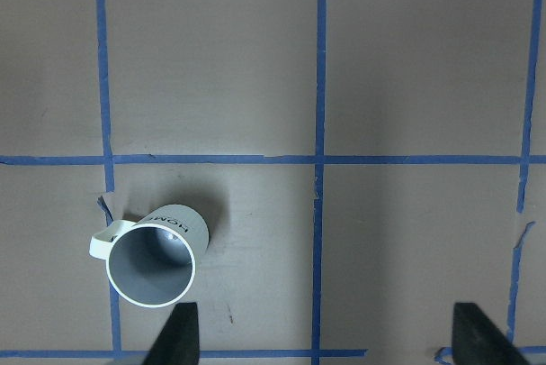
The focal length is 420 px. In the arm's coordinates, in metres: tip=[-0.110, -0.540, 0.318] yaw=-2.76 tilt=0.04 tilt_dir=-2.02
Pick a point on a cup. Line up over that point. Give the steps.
Cup: pixel (150, 255)
Spot straight below the gripper: (294, 188)
Error right in the image ≈ -0.168 m
Error up in the image ≈ -0.072 m
Image right, in the arm's axes = (cos(yaw), sin(yaw)) = (cos(-2.76), sin(-2.76)) = (-0.928, -0.372)
Image up, in the arm's axes = (-sin(yaw), cos(yaw)) = (0.372, -0.928)
Move = error right × image right + error up × image up = -0.168 × (-0.928, -0.372) + (-0.072) × (0.372, -0.928) = (0.129, 0.129) m
Target = tip + move = (-0.110, -0.540) + (0.129, 0.129) = (0.019, -0.411) m
Distance to move = √(0.129² + 0.129²) = 0.182 m
Lined up before moving (within 0.02 m)? 0.182 ≥ 0.02, so no
